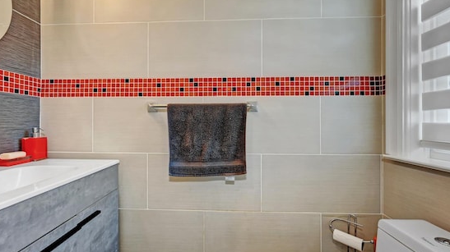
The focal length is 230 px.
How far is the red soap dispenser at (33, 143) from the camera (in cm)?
118.5
